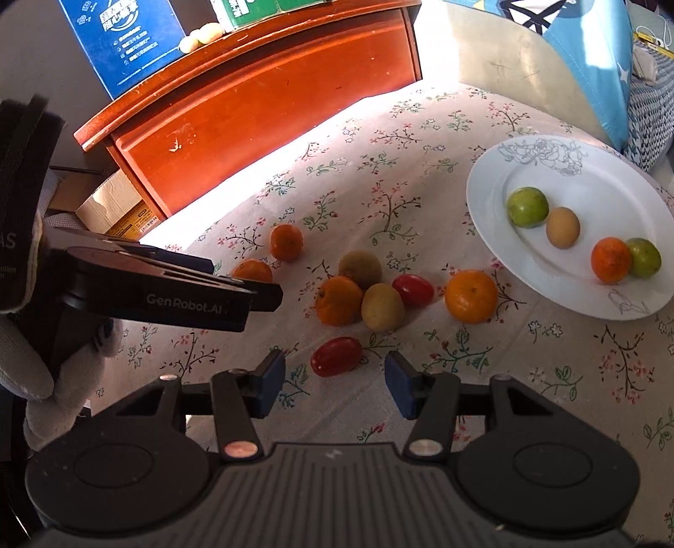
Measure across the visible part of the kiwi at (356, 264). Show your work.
True size: about 3.0 cm
Opposite edges: (343, 256), (381, 279)
Apparent size = sqrt((381 - 343)^2 + (279 - 256)^2) = 44 px
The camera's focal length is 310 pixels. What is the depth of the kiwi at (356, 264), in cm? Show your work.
Distance = focal length * true size / apparent size = 310 * 3.0 / 44 = 21.1 cm
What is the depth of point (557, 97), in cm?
24.5
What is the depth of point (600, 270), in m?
0.148
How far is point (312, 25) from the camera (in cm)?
28.4
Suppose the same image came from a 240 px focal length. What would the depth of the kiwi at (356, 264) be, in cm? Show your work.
Distance = focal length * true size / apparent size = 240 * 3.0 / 44 = 16.4 cm
